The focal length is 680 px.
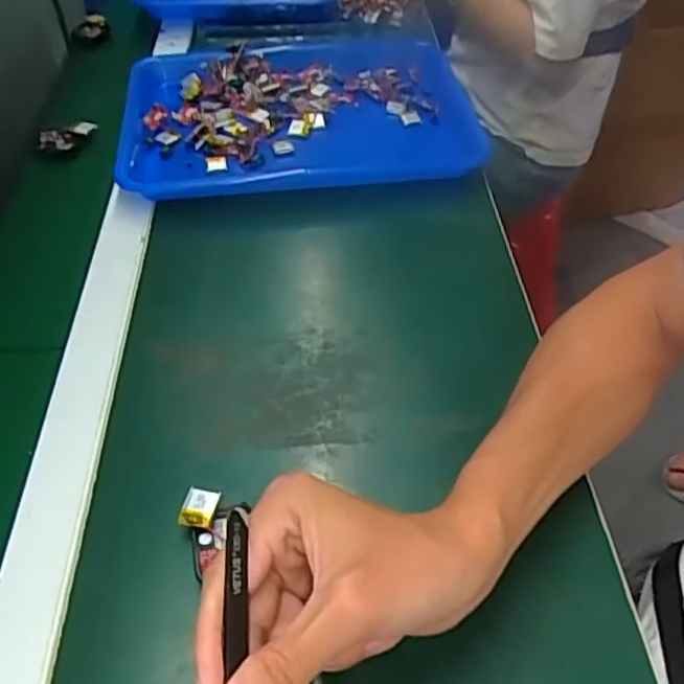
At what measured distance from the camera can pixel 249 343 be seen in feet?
1.608

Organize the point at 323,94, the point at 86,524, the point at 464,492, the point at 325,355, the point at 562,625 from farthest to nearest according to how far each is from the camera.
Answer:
the point at 323,94 > the point at 325,355 > the point at 86,524 > the point at 562,625 > the point at 464,492

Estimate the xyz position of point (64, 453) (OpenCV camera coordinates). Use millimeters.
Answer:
(-174, 70, 424)

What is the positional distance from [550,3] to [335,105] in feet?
1.008

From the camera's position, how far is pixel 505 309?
20.40 inches

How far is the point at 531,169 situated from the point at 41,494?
84.4 cm

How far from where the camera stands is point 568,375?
1.273 feet

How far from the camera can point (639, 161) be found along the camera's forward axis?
5.094 ft

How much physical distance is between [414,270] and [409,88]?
0.875 feet

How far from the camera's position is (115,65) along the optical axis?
851 millimetres

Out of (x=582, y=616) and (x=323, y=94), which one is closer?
(x=582, y=616)

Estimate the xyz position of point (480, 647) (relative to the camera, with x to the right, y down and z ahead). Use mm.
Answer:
(70, 154, 341)

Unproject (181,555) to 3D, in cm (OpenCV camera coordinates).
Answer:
(-9.0, 12.0, 37.9)

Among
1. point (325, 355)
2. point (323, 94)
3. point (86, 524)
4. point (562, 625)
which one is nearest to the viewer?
point (562, 625)

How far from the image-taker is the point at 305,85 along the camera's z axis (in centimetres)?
72.9

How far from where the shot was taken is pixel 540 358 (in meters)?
0.407

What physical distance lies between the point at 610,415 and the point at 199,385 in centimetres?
26.4

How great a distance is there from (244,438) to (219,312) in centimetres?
12.1

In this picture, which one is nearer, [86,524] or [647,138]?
[86,524]

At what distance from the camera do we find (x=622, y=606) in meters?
0.359

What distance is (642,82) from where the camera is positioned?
4.576 feet

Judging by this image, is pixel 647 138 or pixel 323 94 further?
pixel 647 138

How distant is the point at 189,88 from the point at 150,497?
0.480 m
